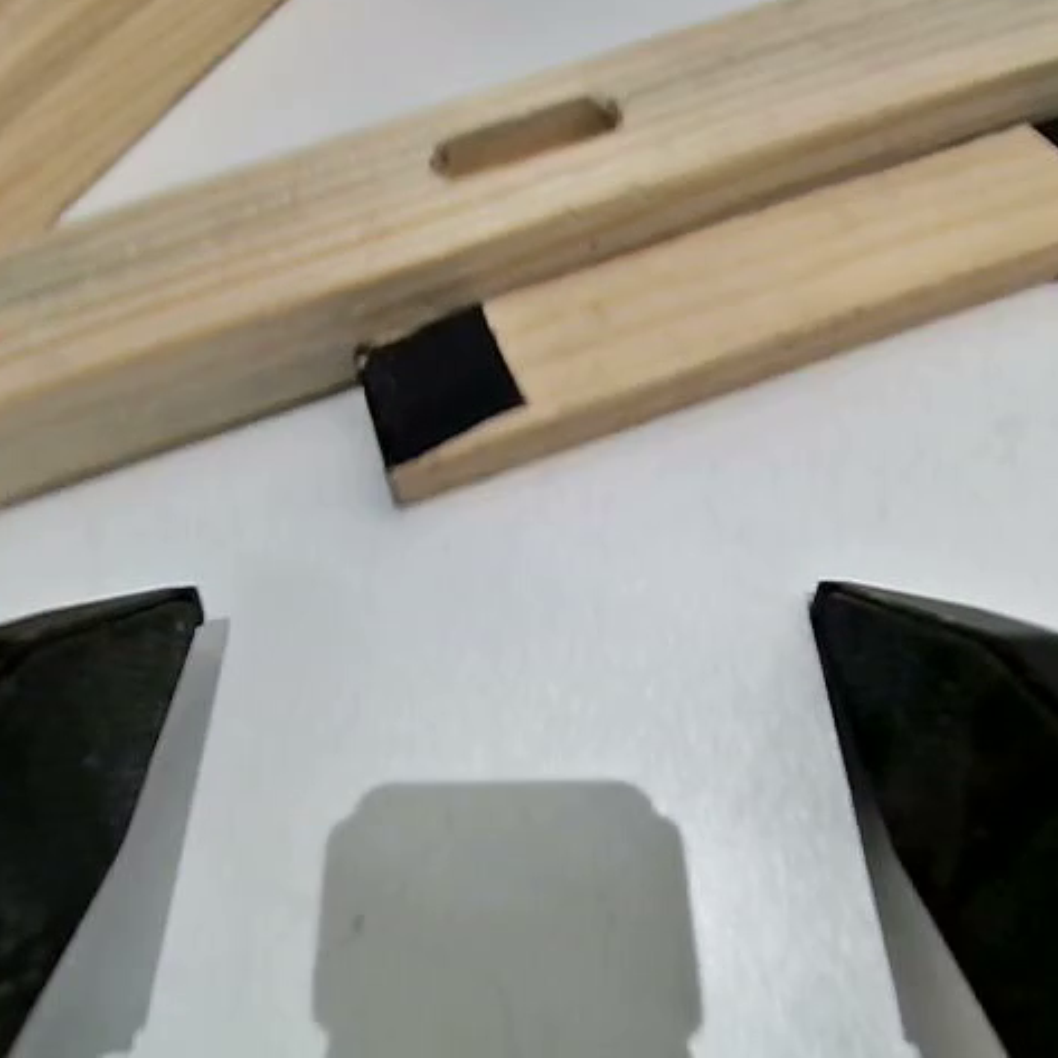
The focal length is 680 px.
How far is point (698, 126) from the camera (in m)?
0.111
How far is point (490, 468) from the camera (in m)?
0.112
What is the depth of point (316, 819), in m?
0.094
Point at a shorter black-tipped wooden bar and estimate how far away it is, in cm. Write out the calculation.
Position in the image: (777, 298)
Edge pixels: (756, 209), (808, 363)
Size in pixels = sqrt((808 - 756)**2 + (363 - 209)**2) = 163 px
Actual size ~ 2.9 cm
Depth = focal length * actual size / size in pixels = 680 * 2.9 / 163 = 12.1 cm
